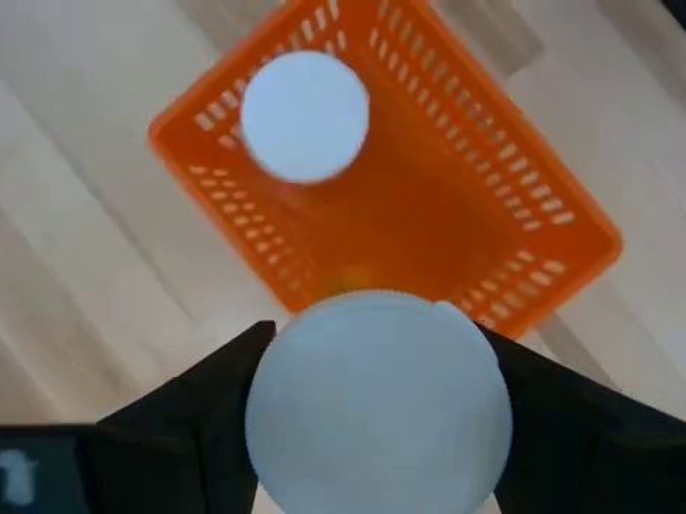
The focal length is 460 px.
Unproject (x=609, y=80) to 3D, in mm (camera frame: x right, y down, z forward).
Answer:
(128, -85, 225)

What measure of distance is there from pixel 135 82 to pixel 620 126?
24.0 cm

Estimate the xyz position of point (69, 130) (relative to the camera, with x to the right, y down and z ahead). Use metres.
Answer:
(-0.140, -0.065, 0.231)

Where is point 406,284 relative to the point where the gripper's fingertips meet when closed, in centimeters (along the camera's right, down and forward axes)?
(2.5, -0.6, 12.0)

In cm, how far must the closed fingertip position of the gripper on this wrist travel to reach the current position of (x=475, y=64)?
11.5

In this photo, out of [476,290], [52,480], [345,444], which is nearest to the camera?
[52,480]

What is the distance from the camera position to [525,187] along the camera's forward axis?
0.196 meters

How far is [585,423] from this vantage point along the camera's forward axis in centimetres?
6.1

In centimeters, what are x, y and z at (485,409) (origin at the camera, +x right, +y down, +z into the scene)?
(2.5, 2.6, 8.1)

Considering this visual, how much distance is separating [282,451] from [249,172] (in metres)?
0.160

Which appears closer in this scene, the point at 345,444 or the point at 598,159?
the point at 345,444

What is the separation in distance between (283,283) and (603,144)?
0.554 feet

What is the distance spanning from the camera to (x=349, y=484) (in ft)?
0.268

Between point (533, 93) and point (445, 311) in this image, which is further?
point (533, 93)

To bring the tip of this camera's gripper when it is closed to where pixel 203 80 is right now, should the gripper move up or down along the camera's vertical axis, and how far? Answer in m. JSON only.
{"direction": "up", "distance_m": 0.087}

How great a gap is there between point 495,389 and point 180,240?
0.622 ft

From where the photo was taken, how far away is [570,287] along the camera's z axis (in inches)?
6.80

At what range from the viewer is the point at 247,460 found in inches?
3.21

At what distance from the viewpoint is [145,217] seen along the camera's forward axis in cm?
23.3

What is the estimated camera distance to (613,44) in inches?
8.83

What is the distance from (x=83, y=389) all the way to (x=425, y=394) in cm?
22.2

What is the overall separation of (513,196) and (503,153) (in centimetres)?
2.5

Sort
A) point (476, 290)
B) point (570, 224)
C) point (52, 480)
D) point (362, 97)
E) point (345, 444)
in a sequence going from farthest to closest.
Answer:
point (476, 290), point (570, 224), point (362, 97), point (345, 444), point (52, 480)

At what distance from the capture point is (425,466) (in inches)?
3.21

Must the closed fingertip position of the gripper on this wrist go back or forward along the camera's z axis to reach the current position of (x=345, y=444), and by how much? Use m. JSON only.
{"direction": "back", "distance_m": 0.029}

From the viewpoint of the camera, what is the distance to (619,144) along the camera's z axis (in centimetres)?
22.7

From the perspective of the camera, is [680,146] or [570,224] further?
[680,146]
